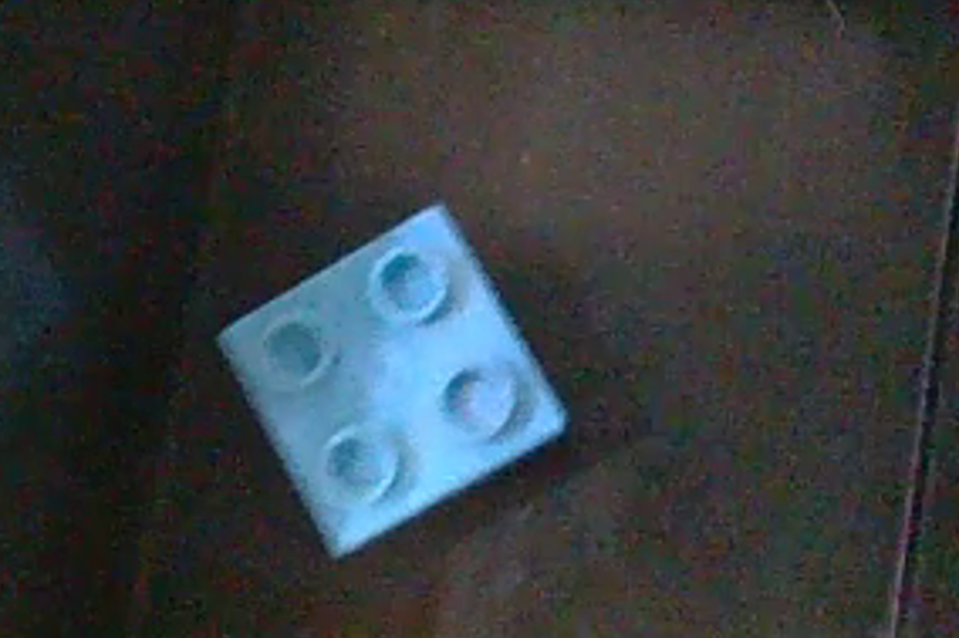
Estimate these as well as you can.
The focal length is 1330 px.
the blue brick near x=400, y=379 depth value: 15.9 cm
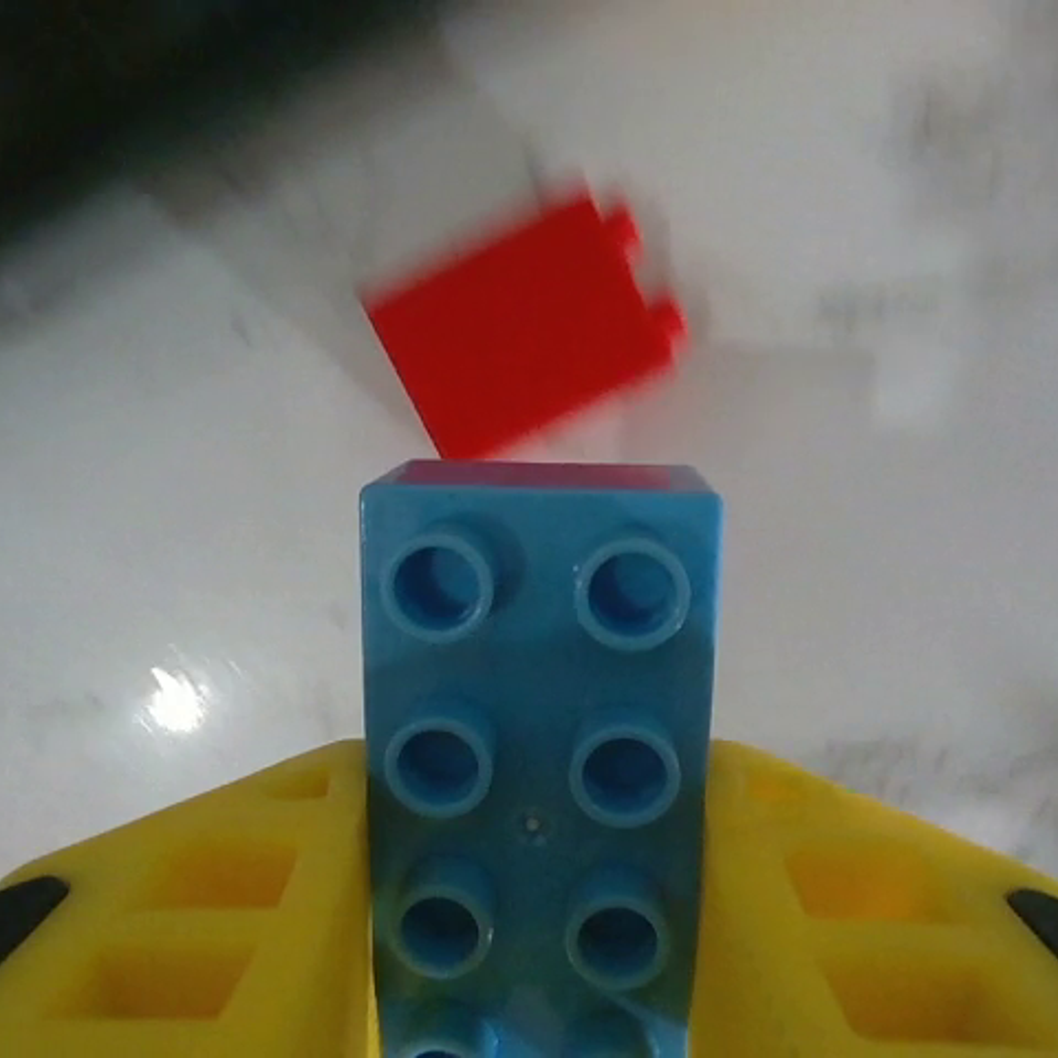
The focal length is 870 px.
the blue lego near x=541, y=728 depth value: 8.0 cm
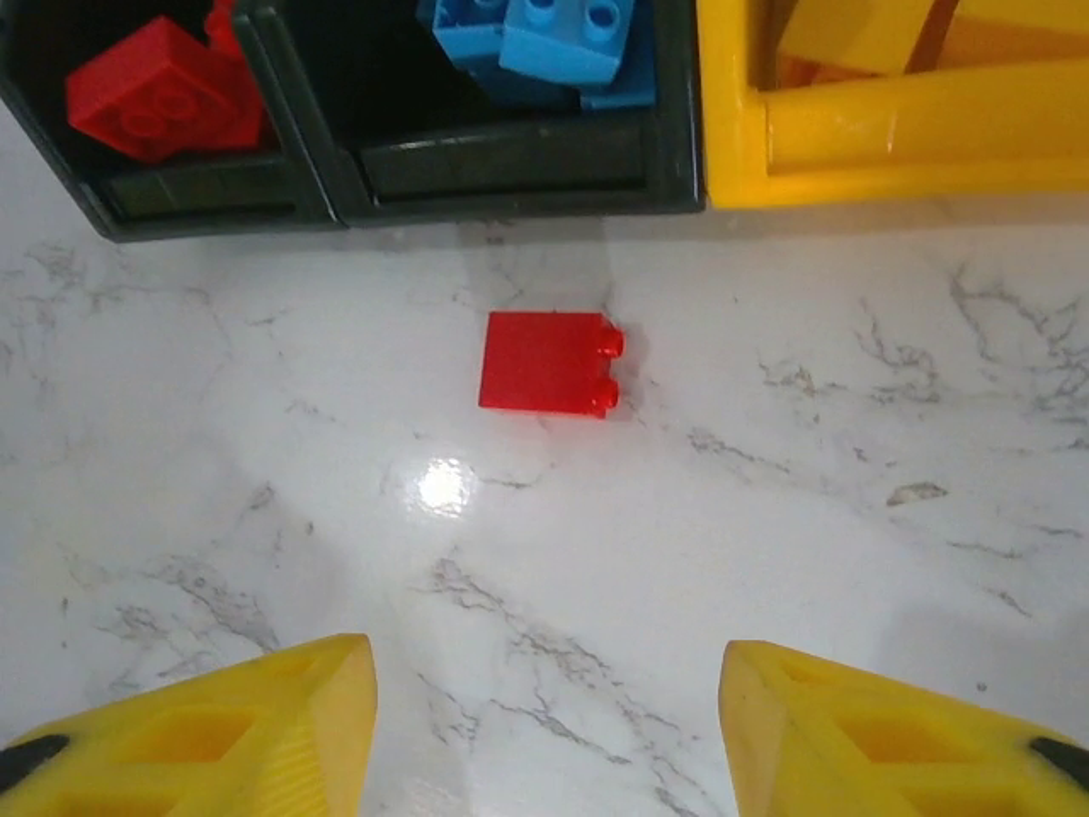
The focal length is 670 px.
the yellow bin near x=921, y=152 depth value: 15.8 cm
